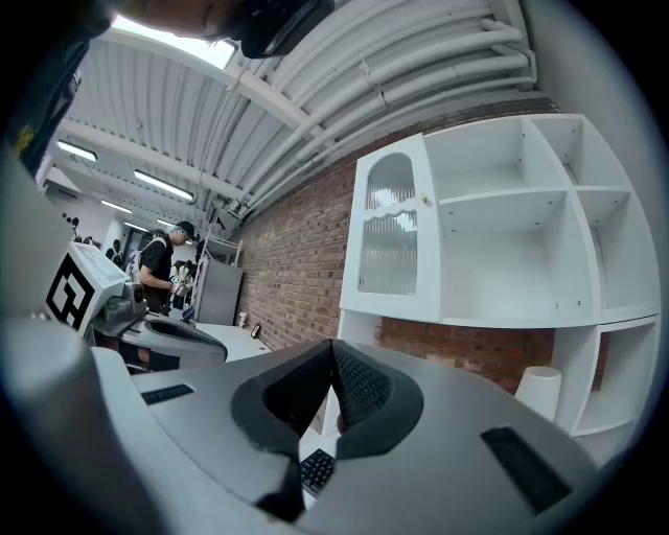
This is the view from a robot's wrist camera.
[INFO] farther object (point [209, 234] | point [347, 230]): point [209, 234]
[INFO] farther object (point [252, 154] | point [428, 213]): point [252, 154]
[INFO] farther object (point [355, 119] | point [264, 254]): point [264, 254]
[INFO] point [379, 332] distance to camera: 71 centimetres
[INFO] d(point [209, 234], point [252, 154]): 142 centimetres
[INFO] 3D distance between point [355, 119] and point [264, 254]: 165 centimetres
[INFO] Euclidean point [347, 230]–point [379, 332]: 65 centimetres
